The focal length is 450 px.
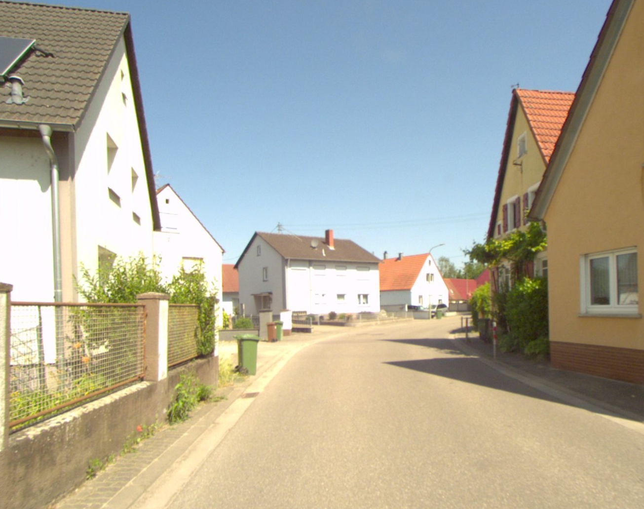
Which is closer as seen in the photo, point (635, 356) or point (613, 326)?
point (635, 356)

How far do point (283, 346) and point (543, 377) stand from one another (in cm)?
1136

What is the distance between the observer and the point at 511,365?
12116 millimetres

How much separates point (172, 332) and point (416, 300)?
53.0 m

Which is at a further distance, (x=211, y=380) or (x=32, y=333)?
(x=211, y=380)

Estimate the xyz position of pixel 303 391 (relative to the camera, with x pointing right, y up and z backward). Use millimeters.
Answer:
(-379, -2756, -8746)

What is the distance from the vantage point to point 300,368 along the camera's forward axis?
39.9 feet

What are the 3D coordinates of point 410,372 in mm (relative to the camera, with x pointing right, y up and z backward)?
(2242, -3027, -11149)

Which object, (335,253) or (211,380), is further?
(335,253)

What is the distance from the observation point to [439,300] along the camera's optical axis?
62284 millimetres

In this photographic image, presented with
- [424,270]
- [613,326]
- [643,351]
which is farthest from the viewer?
[424,270]

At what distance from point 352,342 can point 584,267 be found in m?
12.9

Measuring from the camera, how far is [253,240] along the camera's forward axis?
47.6m

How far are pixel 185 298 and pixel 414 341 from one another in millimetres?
15413

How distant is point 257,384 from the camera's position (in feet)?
32.2

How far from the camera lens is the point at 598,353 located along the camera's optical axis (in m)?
8.64

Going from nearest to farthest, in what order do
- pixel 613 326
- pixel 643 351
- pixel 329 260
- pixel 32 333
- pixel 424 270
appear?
pixel 32 333 < pixel 643 351 < pixel 613 326 < pixel 329 260 < pixel 424 270

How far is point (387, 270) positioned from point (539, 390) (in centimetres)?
5618

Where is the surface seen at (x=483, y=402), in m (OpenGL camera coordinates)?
(2.86, -2.61, -7.63)

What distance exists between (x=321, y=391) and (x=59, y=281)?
5163 millimetres

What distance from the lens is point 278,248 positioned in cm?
4325

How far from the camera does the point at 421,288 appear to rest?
5849 cm

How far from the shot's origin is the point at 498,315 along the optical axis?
1468cm
